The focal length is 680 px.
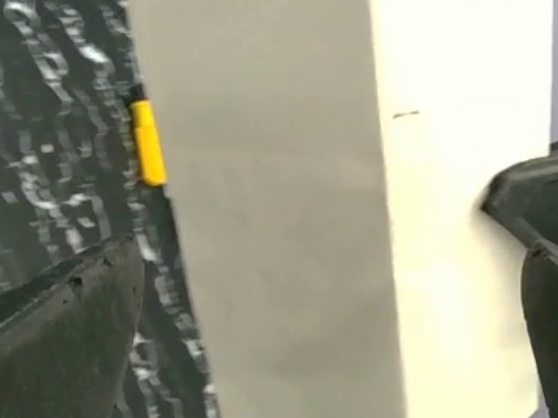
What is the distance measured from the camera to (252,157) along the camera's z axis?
190 millimetres

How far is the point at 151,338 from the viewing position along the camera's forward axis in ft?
1.97

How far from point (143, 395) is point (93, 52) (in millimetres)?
314

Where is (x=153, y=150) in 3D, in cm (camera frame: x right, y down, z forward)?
(-11.6, -5.6, 64.6)

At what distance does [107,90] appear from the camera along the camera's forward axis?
648 mm

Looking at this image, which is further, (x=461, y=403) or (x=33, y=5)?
(x=33, y=5)

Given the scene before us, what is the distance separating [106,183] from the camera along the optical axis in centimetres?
61.1

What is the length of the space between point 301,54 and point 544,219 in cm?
10.1

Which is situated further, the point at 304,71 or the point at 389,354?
the point at 389,354

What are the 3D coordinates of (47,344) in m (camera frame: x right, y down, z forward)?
(-0.034, 0.020, 0.106)

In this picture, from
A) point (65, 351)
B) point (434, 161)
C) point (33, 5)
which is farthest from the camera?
point (33, 5)

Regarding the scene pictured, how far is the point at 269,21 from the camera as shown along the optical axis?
170 mm

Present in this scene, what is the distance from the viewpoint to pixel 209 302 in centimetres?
21.9

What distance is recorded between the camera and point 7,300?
0.11 metres

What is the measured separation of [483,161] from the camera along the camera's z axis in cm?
20.0

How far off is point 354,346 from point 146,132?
47.4cm

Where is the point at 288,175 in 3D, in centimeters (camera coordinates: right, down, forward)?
(0.3, -1.0, 19.0)

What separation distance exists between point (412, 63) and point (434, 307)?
79 millimetres

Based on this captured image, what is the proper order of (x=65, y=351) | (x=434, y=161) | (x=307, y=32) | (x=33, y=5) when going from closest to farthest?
(x=65, y=351)
(x=307, y=32)
(x=434, y=161)
(x=33, y=5)

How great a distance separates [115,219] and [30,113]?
0.369 ft

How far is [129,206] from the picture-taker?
2.056ft

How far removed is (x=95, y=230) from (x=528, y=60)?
0.46 meters
